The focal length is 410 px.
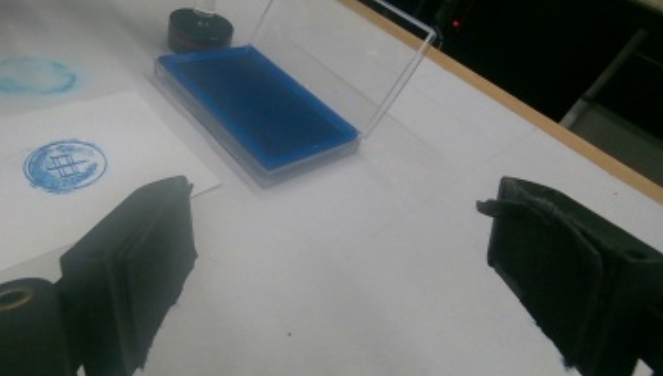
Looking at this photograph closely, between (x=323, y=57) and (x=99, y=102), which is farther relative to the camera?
(x=323, y=57)

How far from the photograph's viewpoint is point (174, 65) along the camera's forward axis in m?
0.288

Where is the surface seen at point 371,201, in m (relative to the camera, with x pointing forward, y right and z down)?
(0.267, 0.025, 0.009)

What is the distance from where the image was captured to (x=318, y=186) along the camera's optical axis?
26.2cm

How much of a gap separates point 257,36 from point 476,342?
0.279m

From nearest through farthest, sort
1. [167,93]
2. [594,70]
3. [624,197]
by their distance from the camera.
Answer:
1. [167,93]
2. [624,197]
3. [594,70]

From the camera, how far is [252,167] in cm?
24.6

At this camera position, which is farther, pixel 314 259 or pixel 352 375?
pixel 314 259

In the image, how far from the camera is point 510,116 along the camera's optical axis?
0.433 metres

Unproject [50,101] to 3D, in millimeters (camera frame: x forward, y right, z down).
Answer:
(244, -175, -54)

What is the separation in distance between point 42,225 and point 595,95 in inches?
68.17

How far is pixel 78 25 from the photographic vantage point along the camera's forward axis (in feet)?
1.041

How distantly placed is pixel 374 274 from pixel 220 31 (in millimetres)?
237

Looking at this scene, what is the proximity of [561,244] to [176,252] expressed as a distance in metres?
0.073

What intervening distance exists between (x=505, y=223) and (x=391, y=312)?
130mm

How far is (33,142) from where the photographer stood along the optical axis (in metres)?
0.216

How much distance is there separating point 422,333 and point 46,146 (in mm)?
223

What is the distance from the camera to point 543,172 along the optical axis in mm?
366

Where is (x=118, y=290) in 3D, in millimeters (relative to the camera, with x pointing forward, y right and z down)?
(62, -33, 16)

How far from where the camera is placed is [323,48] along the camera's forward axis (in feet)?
1.028

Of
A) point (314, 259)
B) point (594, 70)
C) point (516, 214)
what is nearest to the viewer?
point (516, 214)

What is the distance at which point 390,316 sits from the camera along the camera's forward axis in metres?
0.206
